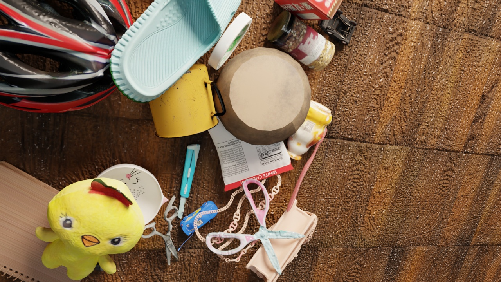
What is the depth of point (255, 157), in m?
0.617
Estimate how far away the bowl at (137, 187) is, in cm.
59.8
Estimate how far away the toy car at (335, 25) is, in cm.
61.7
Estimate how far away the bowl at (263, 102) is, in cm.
57.9
